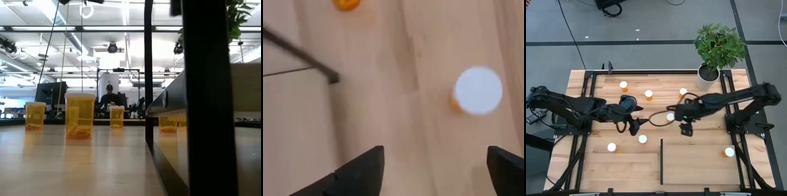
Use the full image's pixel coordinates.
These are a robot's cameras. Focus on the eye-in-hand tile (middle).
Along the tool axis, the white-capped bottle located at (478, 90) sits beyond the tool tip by 9 cm.
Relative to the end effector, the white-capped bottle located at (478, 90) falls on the right.
